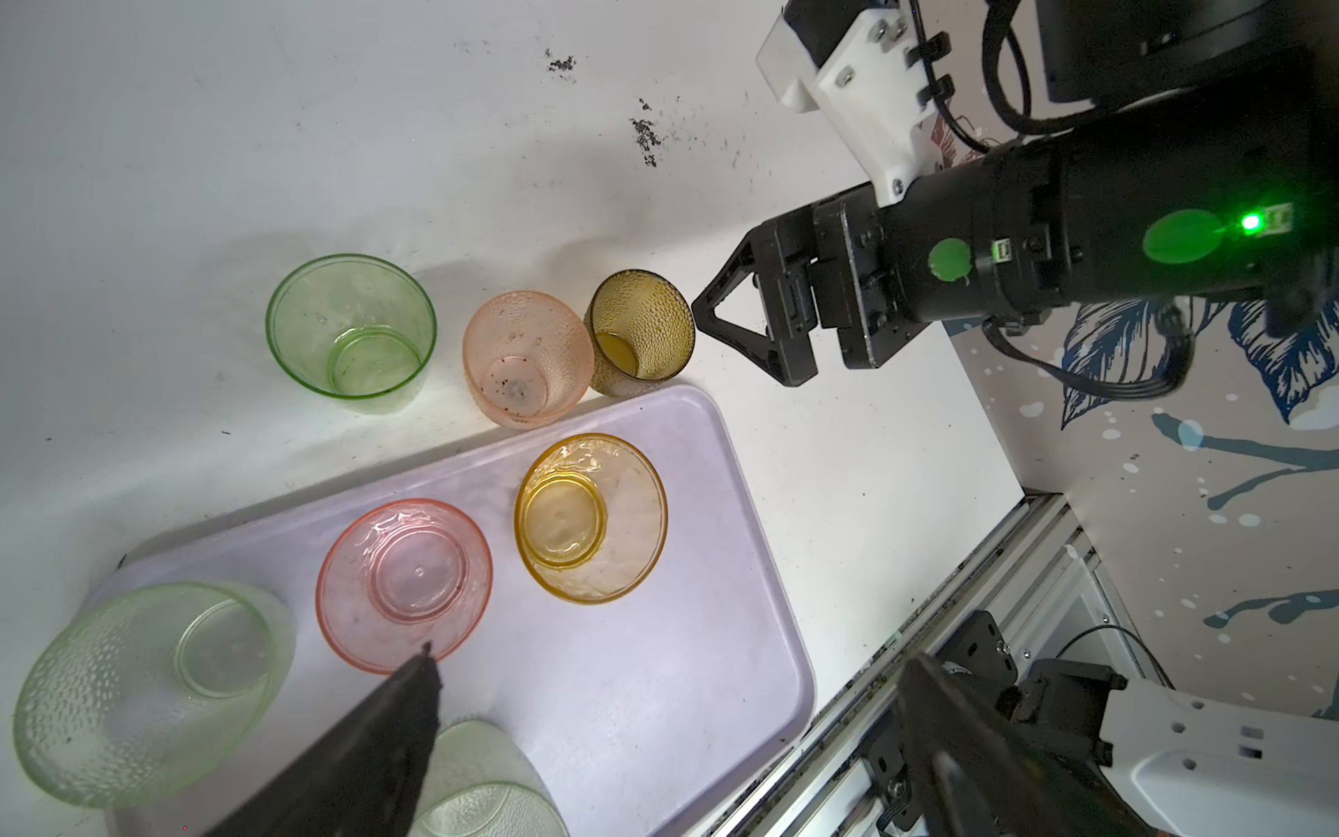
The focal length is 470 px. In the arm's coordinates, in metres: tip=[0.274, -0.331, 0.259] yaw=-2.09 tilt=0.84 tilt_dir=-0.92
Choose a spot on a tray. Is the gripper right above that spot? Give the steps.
Tray: pixel (653, 692)
Spot straight below the gripper: (509, 596)
Offset right in the picture ≈ 0.102 m
Offset up in the picture ≈ -0.063 m
Picture right, in the arm's axes = (cos(yaw), sin(yaw)) = (cos(-2.09), sin(-2.09)) = (-0.496, -0.868)
Picture up, in the arm's axes = (-sin(yaw), cos(yaw)) = (0.868, -0.496)
Move = offset right * picture right + offset up * picture up = 0.102 * (-0.496, -0.868) + (-0.063) * (0.868, -0.496) = (-0.105, -0.057) m
Target = tip + move = (0.274, -0.331) + (-0.105, -0.057) = (0.169, -0.388) m
Distance to move = sqrt((-0.105)^2 + (-0.057)^2) = 0.119 m
Lined up (within 0.02 m)? 0.119 >= 0.02, so no
